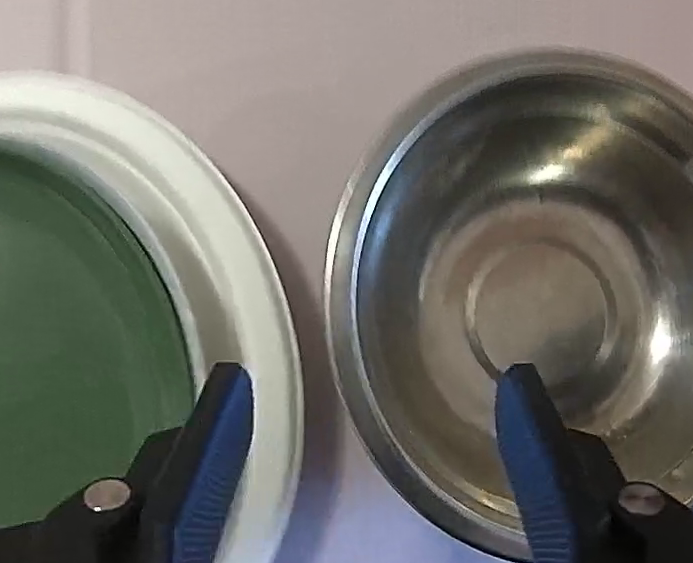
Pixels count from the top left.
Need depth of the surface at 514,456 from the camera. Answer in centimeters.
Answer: The depth is 10.4 cm.
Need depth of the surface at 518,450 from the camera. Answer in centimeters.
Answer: The depth is 10.3 cm.
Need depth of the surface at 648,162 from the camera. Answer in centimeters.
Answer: The depth is 18.8 cm.
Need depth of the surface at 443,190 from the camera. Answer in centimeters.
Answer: The depth is 19.0 cm.
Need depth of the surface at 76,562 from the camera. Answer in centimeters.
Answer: The depth is 6.6 cm.
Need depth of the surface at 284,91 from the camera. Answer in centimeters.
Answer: The depth is 22.0 cm.
